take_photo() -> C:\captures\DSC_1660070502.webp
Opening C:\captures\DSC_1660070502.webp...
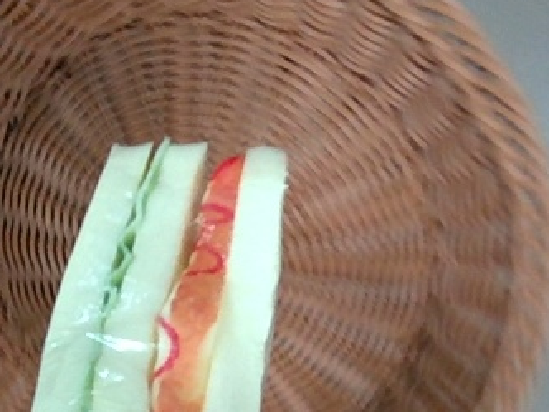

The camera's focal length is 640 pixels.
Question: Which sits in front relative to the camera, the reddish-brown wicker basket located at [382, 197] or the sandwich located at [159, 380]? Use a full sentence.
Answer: Out of the reddish-brown wicker basket located at [382, 197] and the sandwich located at [159, 380], closest to the camera is the sandwich.

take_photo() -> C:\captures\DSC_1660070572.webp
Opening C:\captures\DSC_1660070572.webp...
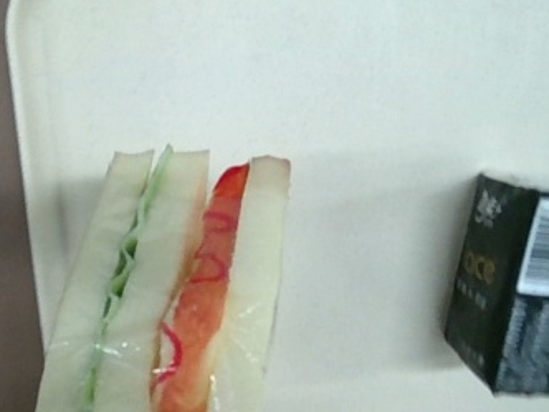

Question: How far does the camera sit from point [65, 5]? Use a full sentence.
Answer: Seen from the camera, point [65, 5] lies at a depth of 248 mm.

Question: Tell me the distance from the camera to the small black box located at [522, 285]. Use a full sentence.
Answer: Seen from the camera, the small black box located at [522, 285] lies at a depth of 227 mm.

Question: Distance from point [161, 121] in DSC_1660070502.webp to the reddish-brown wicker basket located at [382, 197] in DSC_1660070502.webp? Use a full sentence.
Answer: From the reddish-brown wicker basket located at [382, 197] in DSC_1660070502.webp to point [161, 121] in DSC_1660070502.webp it is 104 mm.

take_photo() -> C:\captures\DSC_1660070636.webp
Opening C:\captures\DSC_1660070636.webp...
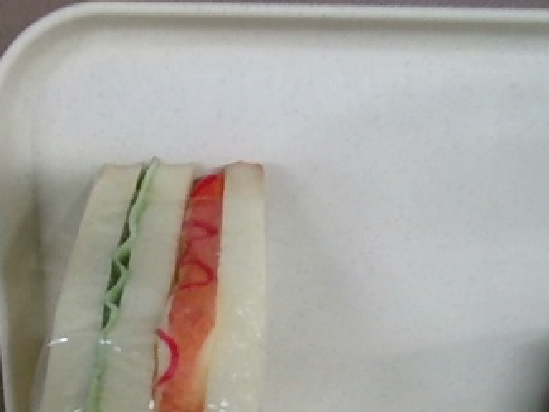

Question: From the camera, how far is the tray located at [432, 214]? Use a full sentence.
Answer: The picture puts the tray located at [432, 214] at a depth of 199 mm.

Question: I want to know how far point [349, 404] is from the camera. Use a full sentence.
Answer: Seen from the camera, point [349, 404] lies at a depth of 204 mm.

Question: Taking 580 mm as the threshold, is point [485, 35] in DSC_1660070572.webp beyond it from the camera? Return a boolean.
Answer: false

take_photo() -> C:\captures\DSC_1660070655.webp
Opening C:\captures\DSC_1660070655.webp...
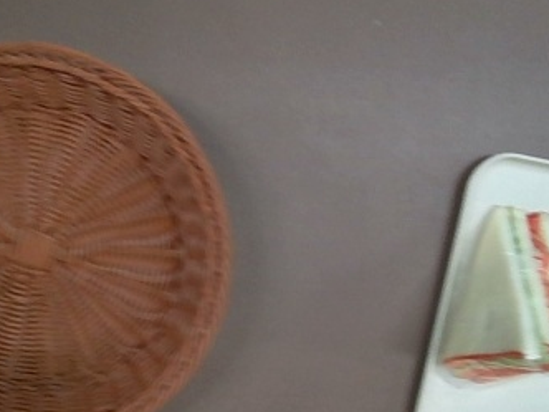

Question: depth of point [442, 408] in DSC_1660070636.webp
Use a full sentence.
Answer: The distance between the lens and point [442, 408] in DSC_1660070636.webp is 207 mm.

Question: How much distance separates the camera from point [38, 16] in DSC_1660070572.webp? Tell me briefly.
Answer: The camera depth at point [38, 16] in DSC_1660070572.webp is 247 mm.

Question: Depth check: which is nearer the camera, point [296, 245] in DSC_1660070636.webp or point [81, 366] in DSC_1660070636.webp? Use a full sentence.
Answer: Of point [296, 245] in DSC_1660070636.webp and point [81, 366] in DSC_1660070636.webp, nearest the camera position is point [81, 366] in DSC_1660070636.webp.

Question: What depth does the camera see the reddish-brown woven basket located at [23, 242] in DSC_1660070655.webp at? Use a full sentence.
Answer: The reddish-brown woven basket located at [23, 242] in DSC_1660070655.webp has a depth from the camera of 482 mm.

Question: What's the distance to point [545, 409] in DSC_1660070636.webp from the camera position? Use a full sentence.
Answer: The camera sees point [545, 409] in DSC_1660070636.webp at a depth of 211 mm.

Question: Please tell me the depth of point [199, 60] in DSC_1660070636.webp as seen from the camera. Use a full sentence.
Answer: Point [199, 60] in DSC_1660070636.webp lies at roughly 185 mm from the camera.

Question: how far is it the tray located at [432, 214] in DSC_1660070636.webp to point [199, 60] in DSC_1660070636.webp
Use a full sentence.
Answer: The distance separating the tray located at [432, 214] in DSC_1660070636.webp and point [199, 60] in DSC_1660070636.webp is roughly 82 mm.

